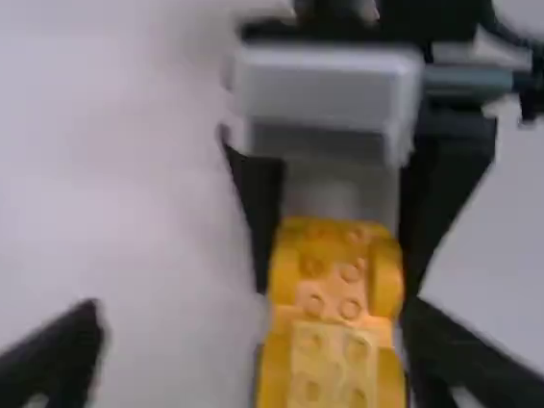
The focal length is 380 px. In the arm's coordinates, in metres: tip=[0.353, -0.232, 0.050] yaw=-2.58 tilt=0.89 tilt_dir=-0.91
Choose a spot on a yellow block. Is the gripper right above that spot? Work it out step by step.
Yellow block: pixel (335, 280)
Spot straight below the gripper: (267, 328)
Error right in the image: about 0.027 m
Error up in the image: about 0.017 m
Image right, in the arm's axes = (cos(yaw), sin(yaw)) = (cos(-2.58), sin(-2.58)) = (-0.846, -0.533)
Image up, in the arm's axes = (-sin(yaw), cos(yaw)) = (0.533, -0.846)
Move = error right * image right + error up * image up = 0.027 * (-0.846, -0.533) + 0.017 * (0.533, -0.846) = (-0.014, -0.029) m
New position = tip + move = (0.353, -0.232) + (-0.014, -0.029) = (0.339, -0.261) m
Length of the move = sqrt((-0.014)^2 + (-0.029)^2) = 0.032 m
Lined up (within 0.02 m)? 0.032 >= 0.02, so no
